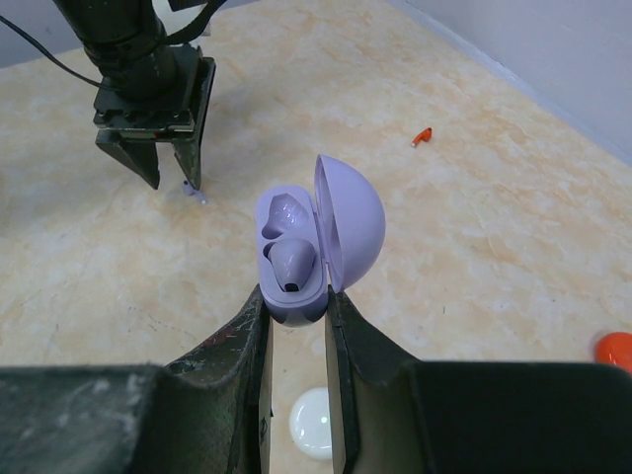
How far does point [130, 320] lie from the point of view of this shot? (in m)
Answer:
0.331
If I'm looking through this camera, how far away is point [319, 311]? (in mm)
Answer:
115
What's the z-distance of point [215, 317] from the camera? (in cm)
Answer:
33.8
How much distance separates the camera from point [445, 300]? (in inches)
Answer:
14.2
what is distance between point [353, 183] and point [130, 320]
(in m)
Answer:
0.289
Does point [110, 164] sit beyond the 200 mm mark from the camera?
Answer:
Yes
